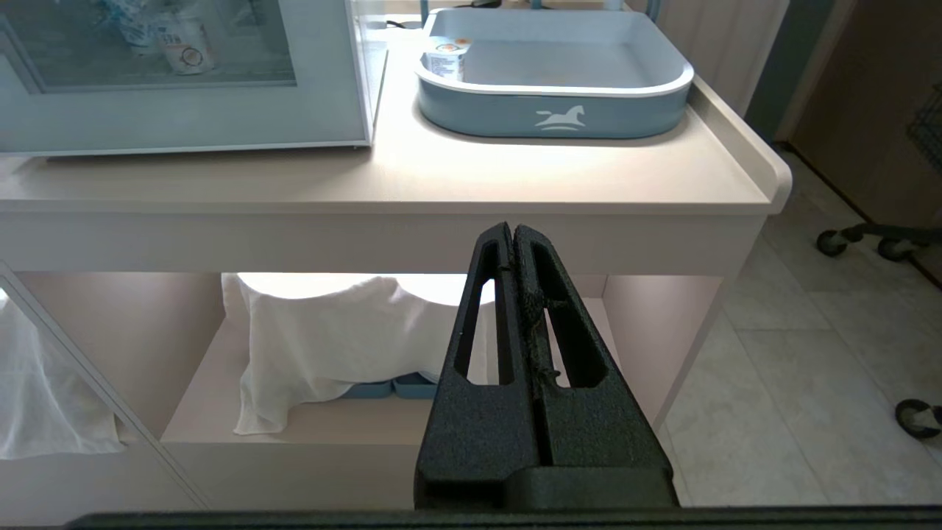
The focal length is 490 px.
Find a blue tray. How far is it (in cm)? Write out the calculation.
Position in the image: (559, 102)
Endpoints: (416, 73), (693, 73)
Size in pixels = 693 - 416 = 277 px
Physical size ≈ 32.5 cm
Distance from the camera = focal length * physical size / size in pixels = 490 * 32.5 / 277 = 57.5 cm
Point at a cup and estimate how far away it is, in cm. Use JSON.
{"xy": [447, 59], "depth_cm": 59.0}
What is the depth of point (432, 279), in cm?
72.3
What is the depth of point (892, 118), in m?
1.80
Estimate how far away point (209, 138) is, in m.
0.50
